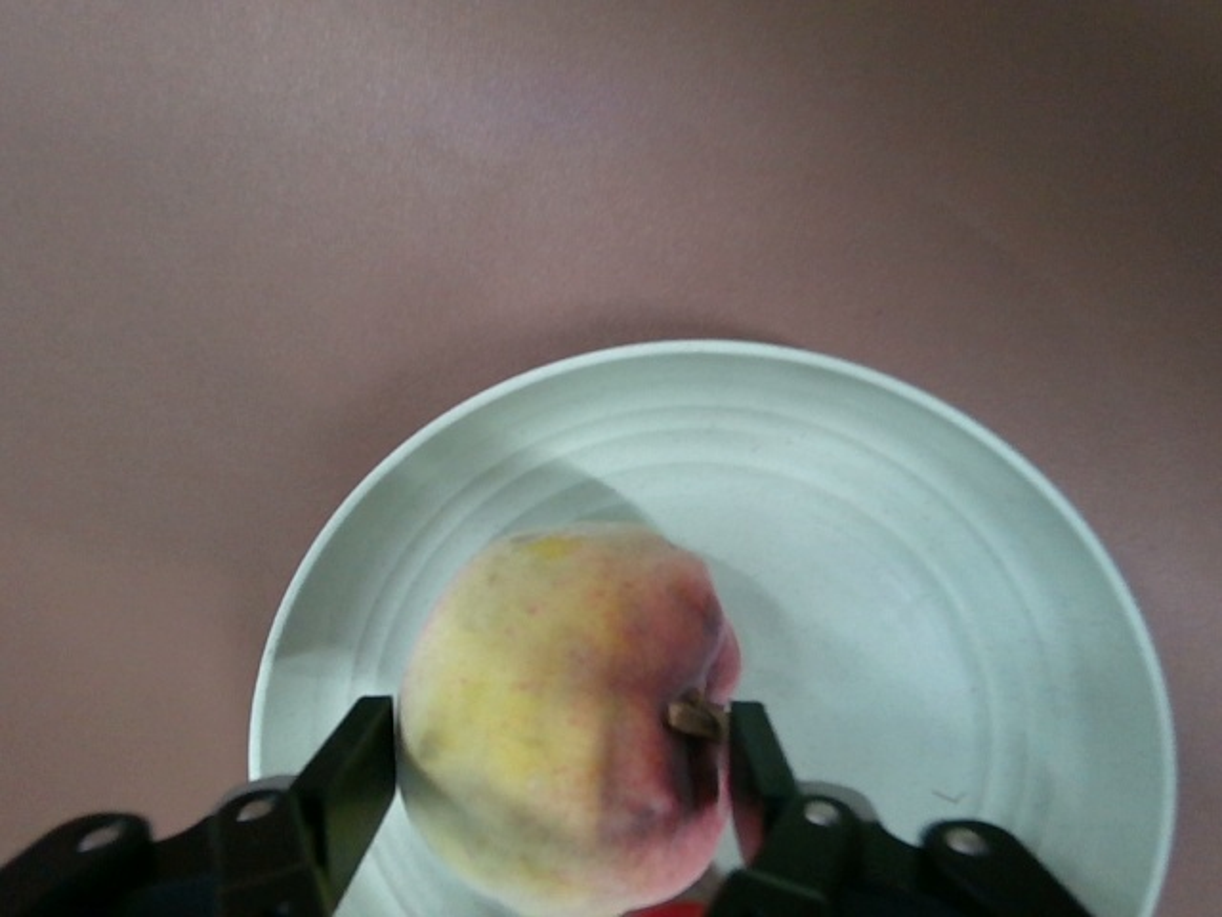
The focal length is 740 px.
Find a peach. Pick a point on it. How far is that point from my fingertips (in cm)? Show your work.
Where the fingertips would meet: at (567, 730), depth ≈ 16.4 cm
Peach: at (569, 679), depth ≈ 12.7 cm
Forward = object depth - fingertip depth = 12.7 - 16.4 = -3.7 cm
Right of the fingertips ≈ 0.3 cm
Down from the fingertips ≈ -2.2 cm
Straight-line distance = sqrt(forward^2 + right^2 + down^2) = sqrt((-3.7)^2 + 0.3^2 + (-2.2)^2) = 4.3 cm
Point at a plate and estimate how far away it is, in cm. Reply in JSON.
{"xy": [948, 654], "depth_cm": 19.6}
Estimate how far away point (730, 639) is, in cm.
16.2
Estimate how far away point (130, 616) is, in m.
0.21
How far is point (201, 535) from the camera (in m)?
0.21
